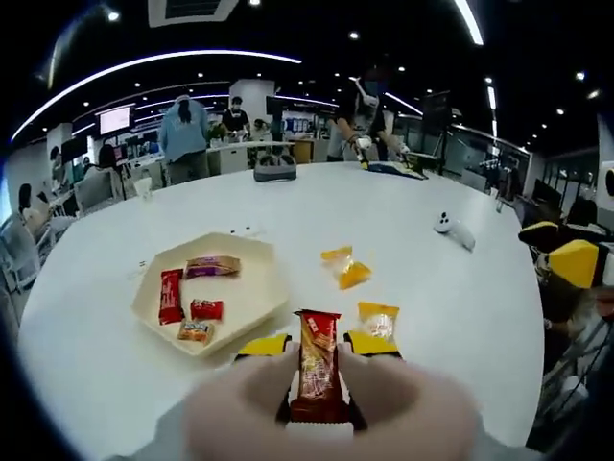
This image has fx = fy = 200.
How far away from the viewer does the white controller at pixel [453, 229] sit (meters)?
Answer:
0.417 m
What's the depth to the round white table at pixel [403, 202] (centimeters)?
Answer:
62.9 cm
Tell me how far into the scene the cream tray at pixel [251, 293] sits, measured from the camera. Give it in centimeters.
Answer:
24.5 cm
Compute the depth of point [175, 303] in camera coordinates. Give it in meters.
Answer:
0.196 m
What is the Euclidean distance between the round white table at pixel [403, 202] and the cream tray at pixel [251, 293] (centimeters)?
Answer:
57.3 cm
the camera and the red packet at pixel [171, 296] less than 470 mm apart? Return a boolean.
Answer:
True
